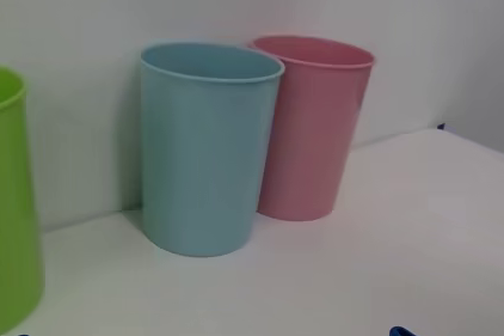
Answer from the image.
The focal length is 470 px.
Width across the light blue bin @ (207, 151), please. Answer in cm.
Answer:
Around 14.8 centimetres across.
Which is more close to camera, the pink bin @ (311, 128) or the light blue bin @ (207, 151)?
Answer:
Should be the light blue bin.
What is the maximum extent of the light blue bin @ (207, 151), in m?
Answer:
It's about 0.269 metres long.
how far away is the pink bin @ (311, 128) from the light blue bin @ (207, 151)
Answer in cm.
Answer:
I'd say 16.4 centimetres.
